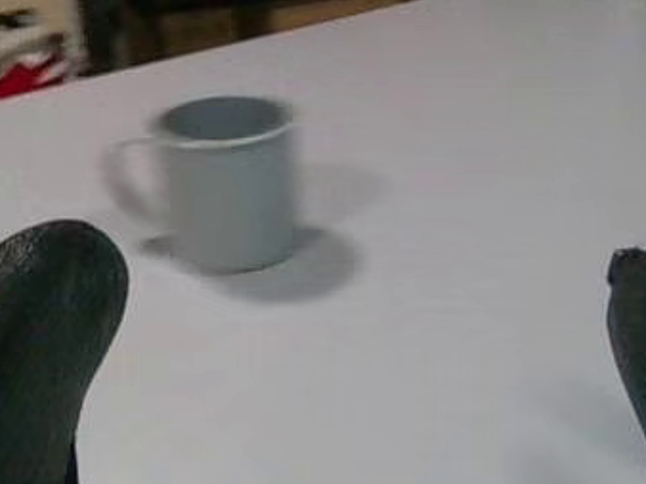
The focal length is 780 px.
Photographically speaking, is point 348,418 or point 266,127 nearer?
point 348,418

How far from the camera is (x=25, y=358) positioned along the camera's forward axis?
7.0 centimetres

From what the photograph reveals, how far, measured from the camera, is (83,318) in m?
0.09

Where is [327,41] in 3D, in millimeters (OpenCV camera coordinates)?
(6, -228, 877)

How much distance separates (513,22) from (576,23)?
71 mm

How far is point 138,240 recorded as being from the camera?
465 millimetres

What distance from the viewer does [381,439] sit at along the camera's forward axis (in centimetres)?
31.5

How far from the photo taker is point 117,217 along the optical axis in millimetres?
489

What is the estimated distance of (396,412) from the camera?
1.077 feet

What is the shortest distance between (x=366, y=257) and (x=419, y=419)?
0.433ft

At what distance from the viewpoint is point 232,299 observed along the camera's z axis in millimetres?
407

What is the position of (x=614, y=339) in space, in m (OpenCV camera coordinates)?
(0.037, 0.012, 0.101)

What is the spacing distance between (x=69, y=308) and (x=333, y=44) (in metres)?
0.81

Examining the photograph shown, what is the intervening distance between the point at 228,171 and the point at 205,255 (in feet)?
0.17

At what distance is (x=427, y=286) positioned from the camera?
0.41m

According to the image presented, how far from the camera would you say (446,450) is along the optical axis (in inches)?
12.16

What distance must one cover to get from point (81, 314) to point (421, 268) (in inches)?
13.83

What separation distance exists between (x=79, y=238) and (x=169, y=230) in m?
0.34

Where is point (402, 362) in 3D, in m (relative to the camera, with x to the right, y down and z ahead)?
(0.036, 0.054, 0.357)
